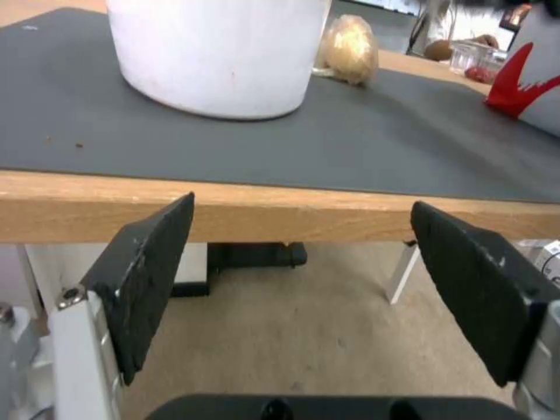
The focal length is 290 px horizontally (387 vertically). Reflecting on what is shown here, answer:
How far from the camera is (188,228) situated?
0.398 feet

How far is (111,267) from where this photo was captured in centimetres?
8.0

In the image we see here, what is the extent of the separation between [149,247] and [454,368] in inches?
50.33

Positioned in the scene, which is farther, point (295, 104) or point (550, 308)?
point (295, 104)

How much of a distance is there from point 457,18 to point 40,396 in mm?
2484

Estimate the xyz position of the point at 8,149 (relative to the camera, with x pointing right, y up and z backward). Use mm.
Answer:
(-148, 25, -152)

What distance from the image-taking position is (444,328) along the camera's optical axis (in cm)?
120.3

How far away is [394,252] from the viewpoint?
151.1cm

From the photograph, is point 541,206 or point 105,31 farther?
point 105,31

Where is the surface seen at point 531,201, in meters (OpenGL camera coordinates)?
(0.220, 0.007, -0.245)

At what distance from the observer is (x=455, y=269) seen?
9.7cm

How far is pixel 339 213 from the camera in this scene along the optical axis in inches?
7.35

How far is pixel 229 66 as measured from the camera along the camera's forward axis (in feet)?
0.673

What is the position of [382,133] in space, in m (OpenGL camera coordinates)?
(0.105, 0.060, -0.289)

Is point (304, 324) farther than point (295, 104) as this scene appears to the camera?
Yes

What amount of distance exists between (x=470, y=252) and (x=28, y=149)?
0.707 feet

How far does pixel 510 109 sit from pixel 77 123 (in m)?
0.611

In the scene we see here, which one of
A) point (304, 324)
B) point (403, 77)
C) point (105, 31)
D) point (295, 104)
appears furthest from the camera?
point (304, 324)

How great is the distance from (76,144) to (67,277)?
1020mm

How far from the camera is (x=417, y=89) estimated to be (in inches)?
18.90

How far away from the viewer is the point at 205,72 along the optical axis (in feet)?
0.665

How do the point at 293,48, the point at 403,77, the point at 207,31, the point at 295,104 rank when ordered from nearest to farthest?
1. the point at 207,31
2. the point at 293,48
3. the point at 295,104
4. the point at 403,77

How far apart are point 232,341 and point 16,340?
97.0cm
